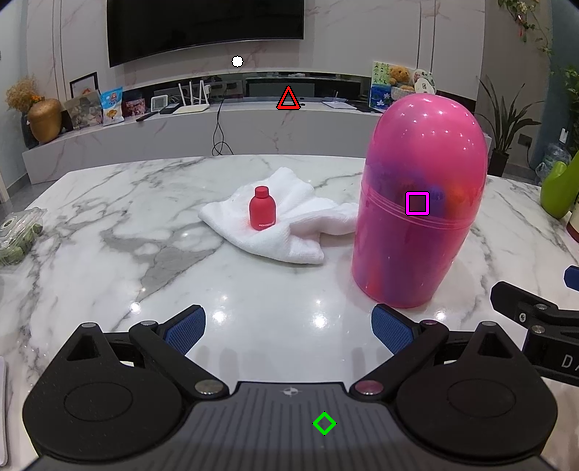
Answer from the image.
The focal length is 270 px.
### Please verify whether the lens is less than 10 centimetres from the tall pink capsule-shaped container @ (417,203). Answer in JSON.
{"answer": false}

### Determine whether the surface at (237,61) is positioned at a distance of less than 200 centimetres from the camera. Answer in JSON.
{"answer": true}

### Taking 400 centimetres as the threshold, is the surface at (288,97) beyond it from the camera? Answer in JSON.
{"answer": false}

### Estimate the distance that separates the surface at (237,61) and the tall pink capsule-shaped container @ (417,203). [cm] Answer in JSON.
{"answer_cm": 160.7}

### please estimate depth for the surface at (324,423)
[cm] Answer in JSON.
{"answer_cm": 4.7}

